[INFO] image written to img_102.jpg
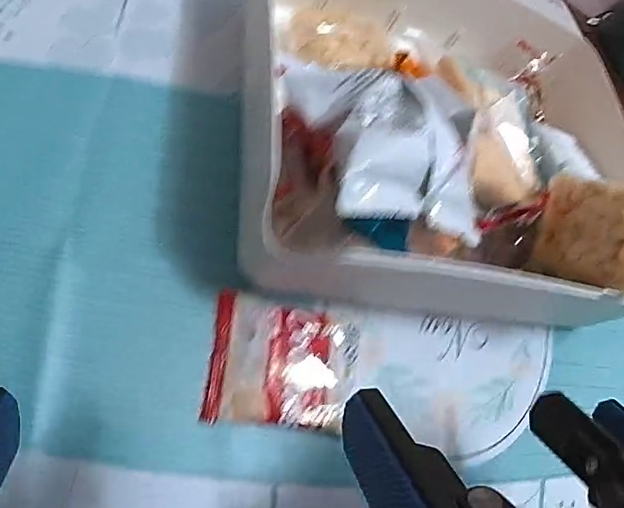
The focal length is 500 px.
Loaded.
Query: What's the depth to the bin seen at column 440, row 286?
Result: The distance between the camera and the bin seen at column 440, row 286 comes out to 24.6 cm.
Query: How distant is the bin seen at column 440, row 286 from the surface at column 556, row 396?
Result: The straight-line distance between the surface at column 556, row 396 and the bin seen at column 440, row 286 is 8.6 cm.
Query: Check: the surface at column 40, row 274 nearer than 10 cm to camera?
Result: no
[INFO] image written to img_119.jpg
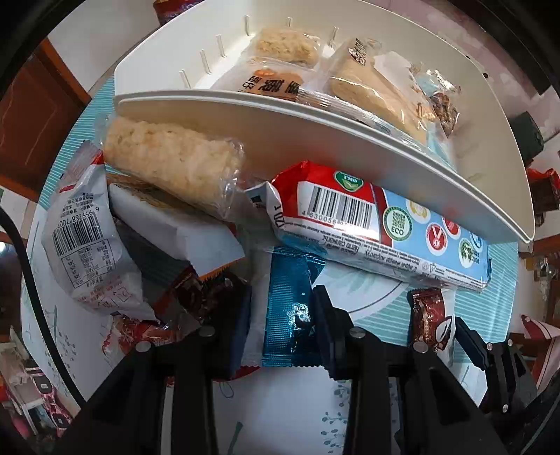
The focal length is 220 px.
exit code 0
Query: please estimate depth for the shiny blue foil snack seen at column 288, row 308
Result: In camera coordinates, the shiny blue foil snack seen at column 288, row 308 has a depth of 10.5 cm.
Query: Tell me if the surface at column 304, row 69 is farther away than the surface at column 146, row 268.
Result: yes
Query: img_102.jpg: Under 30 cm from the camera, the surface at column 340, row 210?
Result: yes
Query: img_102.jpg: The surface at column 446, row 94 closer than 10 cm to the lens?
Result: no
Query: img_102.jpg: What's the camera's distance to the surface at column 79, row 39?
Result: The surface at column 79, row 39 sits 28.9 cm from the camera.
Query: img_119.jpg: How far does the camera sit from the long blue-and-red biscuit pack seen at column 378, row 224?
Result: The camera is separated from the long blue-and-red biscuit pack seen at column 378, row 224 by 12.0 cm.
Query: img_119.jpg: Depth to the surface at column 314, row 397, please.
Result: The distance between the lens and the surface at column 314, row 397 is 12.9 cm.
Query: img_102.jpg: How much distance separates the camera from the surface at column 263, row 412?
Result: The range from the camera to the surface at column 263, row 412 is 24.6 cm.
